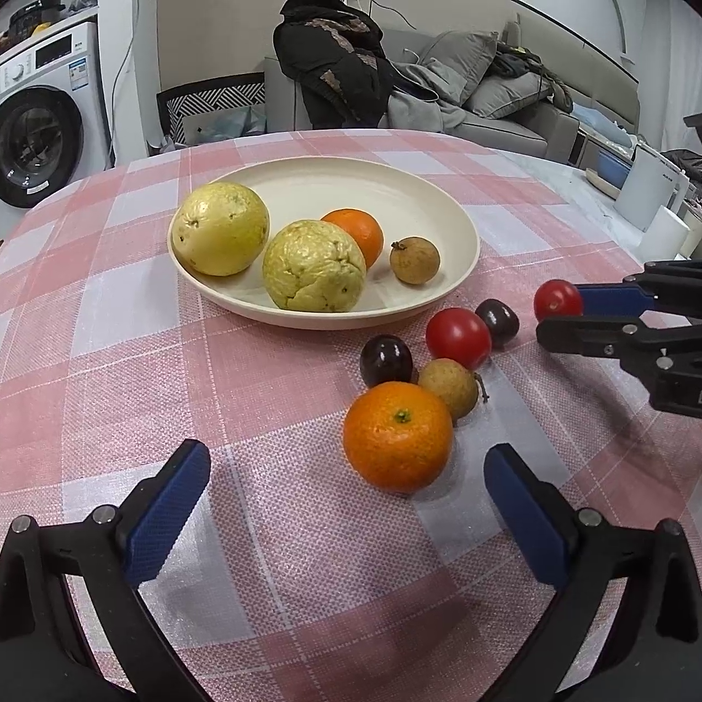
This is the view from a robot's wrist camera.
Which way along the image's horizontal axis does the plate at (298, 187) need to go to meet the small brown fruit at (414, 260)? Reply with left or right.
Right.
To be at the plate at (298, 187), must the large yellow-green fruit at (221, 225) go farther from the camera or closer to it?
Farther.
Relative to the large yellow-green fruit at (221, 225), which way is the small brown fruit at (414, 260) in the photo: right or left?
Right.
